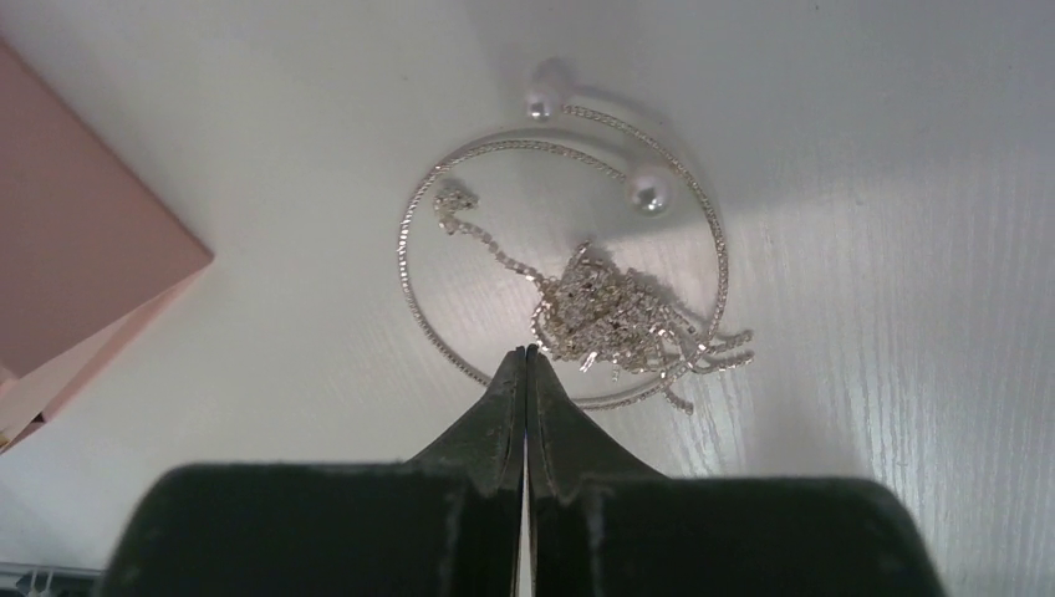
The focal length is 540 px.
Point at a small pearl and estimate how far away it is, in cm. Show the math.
Location: (650, 189)
Endpoints: (649, 167), (649, 215)
Size in pixels = 215 - 167 = 48 px
Actual size ~ 1.4 cm
Depth = focal length * actual size / size in pixels = 540 * 1.4 / 48 = 15.8 cm
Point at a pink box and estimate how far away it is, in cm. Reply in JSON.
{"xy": [100, 255], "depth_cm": 18.4}
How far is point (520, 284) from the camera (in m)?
0.182
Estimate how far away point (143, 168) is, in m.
0.203
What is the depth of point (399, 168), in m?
0.172
